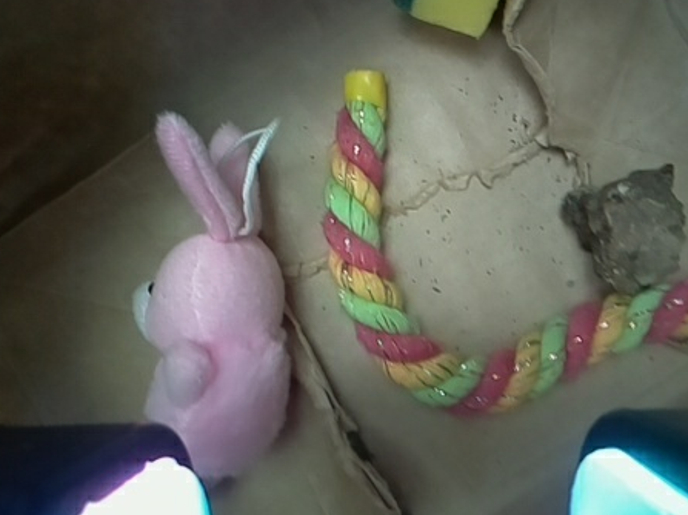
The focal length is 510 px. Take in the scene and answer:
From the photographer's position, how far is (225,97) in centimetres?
16.2

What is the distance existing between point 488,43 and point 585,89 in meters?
0.033

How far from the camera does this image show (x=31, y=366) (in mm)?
160

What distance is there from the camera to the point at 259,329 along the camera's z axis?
0.131 meters

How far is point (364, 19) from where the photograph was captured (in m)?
0.161

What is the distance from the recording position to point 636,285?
0.436ft

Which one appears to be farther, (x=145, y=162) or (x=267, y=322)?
(x=145, y=162)

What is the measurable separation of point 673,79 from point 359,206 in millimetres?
109

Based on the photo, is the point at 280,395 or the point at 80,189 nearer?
the point at 280,395

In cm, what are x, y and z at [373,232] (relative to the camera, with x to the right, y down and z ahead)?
(0.8, -0.7, 14.7)

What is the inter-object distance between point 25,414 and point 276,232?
0.324ft

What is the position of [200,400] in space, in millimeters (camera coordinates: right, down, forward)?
(-35, 35, 123)

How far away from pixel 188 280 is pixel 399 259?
6.6cm

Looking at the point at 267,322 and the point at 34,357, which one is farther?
the point at 34,357

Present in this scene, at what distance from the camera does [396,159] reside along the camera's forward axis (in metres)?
0.162

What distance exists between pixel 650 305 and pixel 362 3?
12.6 cm

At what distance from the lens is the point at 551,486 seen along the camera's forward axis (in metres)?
0.148

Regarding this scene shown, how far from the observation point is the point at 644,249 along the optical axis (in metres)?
0.129

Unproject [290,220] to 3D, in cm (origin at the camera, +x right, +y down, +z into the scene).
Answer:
(-1.7, -1.2, 16.3)

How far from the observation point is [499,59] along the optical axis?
0.159 meters

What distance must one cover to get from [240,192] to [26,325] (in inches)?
3.44
